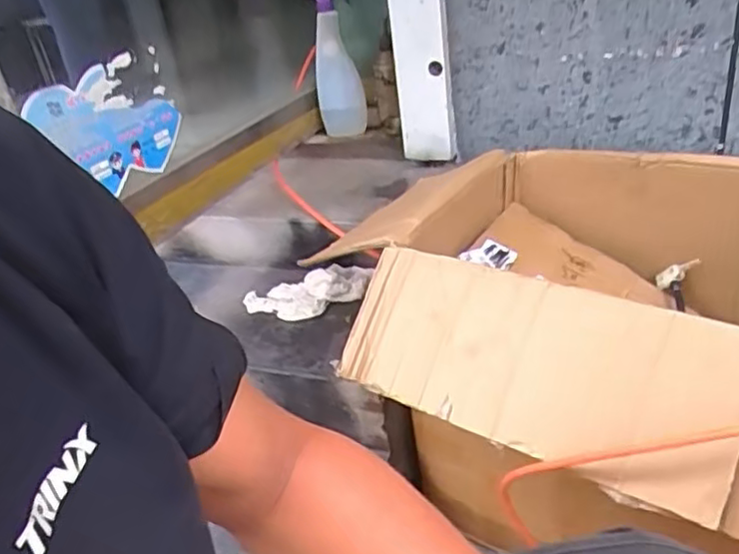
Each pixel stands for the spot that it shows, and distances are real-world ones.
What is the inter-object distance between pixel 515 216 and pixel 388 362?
0.41 m

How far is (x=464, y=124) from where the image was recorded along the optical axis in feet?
3.82

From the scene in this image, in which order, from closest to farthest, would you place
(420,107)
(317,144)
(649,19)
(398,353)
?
(398,353) < (649,19) < (420,107) < (317,144)

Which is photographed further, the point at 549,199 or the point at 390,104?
the point at 390,104

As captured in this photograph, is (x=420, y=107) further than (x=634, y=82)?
Yes

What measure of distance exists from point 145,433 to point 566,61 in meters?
0.98

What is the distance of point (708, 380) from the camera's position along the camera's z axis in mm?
582

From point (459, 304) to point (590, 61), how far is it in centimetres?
53.9

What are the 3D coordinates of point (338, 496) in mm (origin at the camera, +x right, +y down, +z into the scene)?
(-18, 126, 377)

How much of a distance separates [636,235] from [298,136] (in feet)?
2.01

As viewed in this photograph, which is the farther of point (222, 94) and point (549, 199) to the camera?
point (222, 94)

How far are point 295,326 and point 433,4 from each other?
55.8 cm

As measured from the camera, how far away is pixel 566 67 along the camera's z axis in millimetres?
1055

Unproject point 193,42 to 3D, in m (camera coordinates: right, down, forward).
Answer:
(-0.374, -0.497, 1.370)

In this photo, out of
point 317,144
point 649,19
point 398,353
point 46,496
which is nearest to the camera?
point 46,496

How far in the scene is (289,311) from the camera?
1.06m

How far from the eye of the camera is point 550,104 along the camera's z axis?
110.1 cm

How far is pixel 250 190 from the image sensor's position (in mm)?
1180

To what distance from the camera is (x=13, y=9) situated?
143.6 centimetres

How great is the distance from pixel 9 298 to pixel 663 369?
55.7 centimetres

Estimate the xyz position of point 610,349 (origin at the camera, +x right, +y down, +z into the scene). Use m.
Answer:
(0.232, 0.070, 0.638)

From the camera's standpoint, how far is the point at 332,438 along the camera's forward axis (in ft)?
1.36

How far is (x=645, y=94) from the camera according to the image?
104.1 cm
